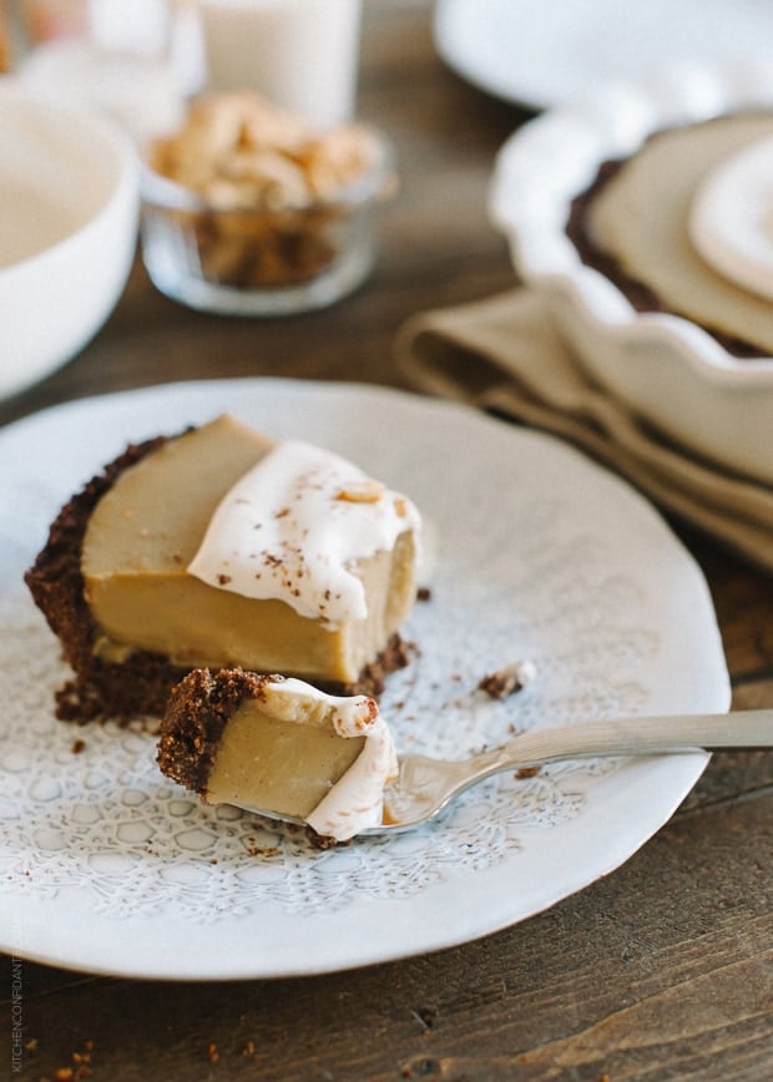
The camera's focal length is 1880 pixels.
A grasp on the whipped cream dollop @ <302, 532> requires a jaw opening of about 2.0 in.
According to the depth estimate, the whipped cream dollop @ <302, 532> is 16.1 in from the camera.
